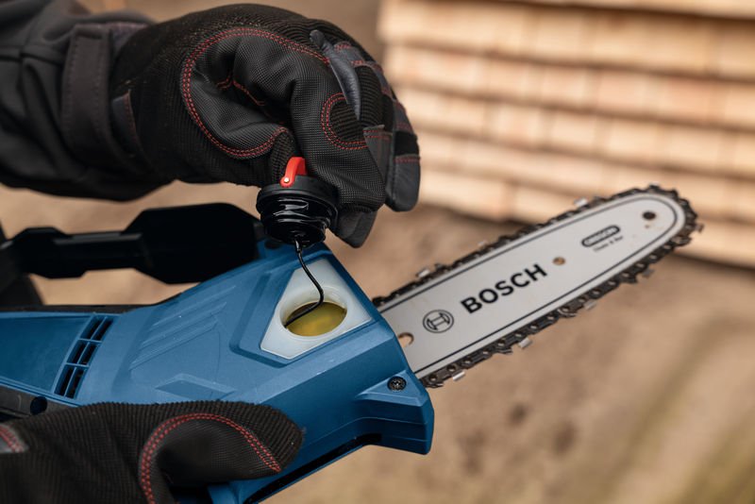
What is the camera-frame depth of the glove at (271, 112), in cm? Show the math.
Opposite edges: (115, 59), (419, 176)
True size across the line of sight: about 14.8 cm
Apparent size = sqrt((419 - 115)^2 + (176 - 59)^2) = 326 px
Focal length: about 1200 px
Depth = focal length * true size / apparent size = 1200 * 14.8 / 326 = 54.5 cm
